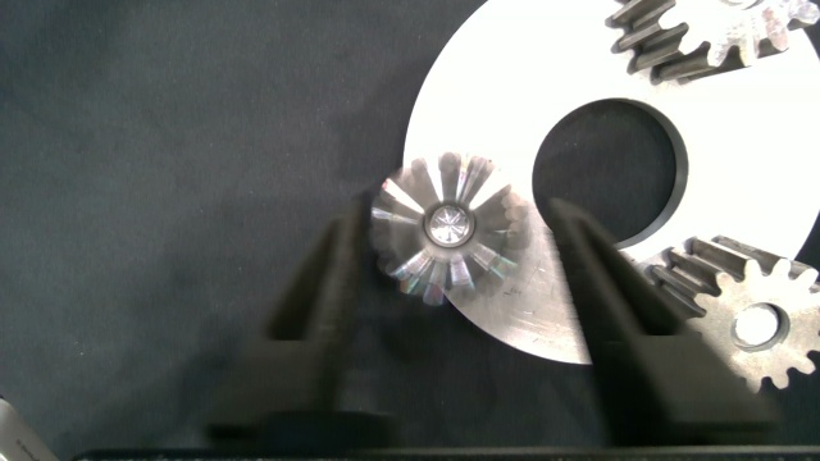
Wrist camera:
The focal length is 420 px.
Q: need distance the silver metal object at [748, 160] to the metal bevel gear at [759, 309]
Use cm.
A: 5 cm
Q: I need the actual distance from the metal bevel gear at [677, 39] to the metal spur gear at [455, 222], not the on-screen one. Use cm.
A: 7 cm
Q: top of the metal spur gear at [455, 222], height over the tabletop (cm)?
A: 3 cm
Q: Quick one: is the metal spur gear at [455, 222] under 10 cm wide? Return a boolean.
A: true
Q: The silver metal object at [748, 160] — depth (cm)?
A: 13 cm
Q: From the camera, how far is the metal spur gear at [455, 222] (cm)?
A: 13 cm
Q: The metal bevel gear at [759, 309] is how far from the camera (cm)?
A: 12 cm
